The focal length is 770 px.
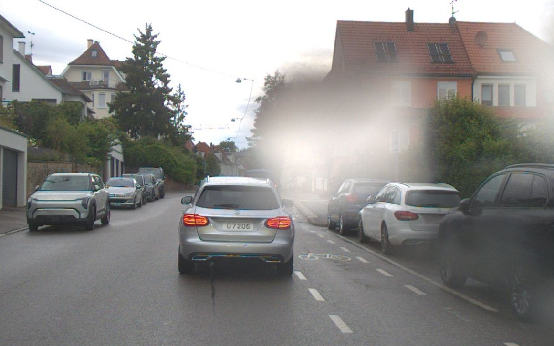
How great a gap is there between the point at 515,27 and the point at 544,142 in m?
46.4

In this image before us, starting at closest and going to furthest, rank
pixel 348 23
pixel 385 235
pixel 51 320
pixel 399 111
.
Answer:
pixel 51 320
pixel 385 235
pixel 399 111
pixel 348 23

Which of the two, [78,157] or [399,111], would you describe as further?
[399,111]

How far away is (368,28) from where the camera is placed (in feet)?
196

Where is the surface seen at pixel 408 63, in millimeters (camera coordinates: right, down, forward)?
(9645, -7703, 56932)

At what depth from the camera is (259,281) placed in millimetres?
11029

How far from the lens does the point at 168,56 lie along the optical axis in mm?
73862

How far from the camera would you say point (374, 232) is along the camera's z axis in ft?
56.9

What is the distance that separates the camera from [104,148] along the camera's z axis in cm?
5205

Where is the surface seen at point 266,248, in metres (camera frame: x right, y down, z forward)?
(-0.15, 0.99, 10.71)

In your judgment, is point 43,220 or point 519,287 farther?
point 43,220

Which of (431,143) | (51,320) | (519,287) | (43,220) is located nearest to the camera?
(51,320)

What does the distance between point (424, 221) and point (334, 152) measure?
45.1 metres

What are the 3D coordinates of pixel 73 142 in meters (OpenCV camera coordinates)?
(-11.96, -1.72, 44.90)

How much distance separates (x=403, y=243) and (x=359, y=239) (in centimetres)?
447

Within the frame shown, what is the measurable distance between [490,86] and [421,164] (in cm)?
3157

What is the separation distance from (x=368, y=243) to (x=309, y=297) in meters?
8.37

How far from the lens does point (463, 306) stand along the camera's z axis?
31.1ft

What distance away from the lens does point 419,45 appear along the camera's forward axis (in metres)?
58.5

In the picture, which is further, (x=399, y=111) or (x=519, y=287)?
(x=399, y=111)

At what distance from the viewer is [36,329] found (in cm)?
763

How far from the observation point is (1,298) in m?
9.85

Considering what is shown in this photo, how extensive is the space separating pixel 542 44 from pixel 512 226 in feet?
177
